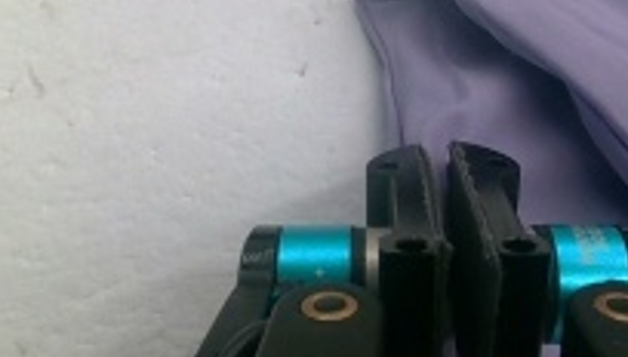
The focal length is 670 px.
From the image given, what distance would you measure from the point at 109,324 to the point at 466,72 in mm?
73

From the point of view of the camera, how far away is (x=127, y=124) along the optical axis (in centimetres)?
11.7

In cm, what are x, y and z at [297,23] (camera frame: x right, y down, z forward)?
(-0.3, -3.1, 13.5)

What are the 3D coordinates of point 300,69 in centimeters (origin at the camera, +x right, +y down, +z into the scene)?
(-0.2, -2.1, 13.0)

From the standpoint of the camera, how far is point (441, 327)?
7.7 cm

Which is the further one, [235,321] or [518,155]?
[518,155]

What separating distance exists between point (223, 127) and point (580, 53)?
6.5 cm

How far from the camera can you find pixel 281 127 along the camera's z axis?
122mm

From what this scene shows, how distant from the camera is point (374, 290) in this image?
0.079 metres

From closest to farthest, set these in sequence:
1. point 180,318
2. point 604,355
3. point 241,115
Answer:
point 604,355
point 180,318
point 241,115

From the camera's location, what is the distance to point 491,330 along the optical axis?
0.242 ft

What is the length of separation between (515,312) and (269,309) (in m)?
0.029

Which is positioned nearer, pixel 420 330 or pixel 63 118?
pixel 420 330

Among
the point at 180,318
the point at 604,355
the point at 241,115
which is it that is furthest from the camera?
the point at 241,115

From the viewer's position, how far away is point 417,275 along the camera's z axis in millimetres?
74

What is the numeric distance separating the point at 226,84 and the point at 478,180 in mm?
56

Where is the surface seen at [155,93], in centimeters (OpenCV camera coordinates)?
(-2.8, -1.5, 12.2)

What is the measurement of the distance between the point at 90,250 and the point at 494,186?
0.061 meters

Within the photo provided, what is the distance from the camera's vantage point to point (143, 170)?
0.113 m

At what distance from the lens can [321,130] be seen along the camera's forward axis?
0.123m

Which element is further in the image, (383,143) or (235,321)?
(383,143)

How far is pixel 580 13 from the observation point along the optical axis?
0.423 feet
